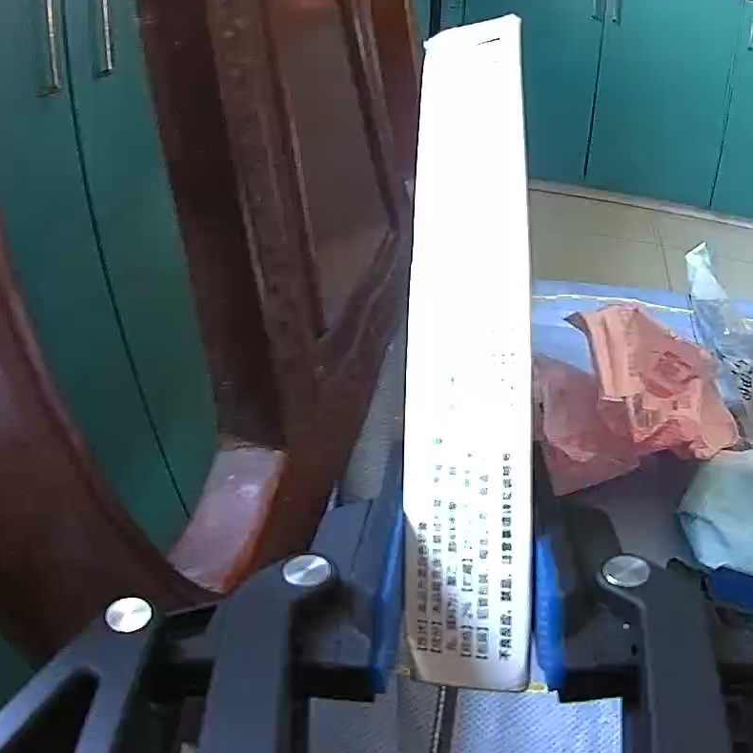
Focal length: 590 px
range to the wooden chair: 17.3 centimetres
the flat white box span across: 2.3 centimetres
the flat white box camera range: 10.7 centimetres
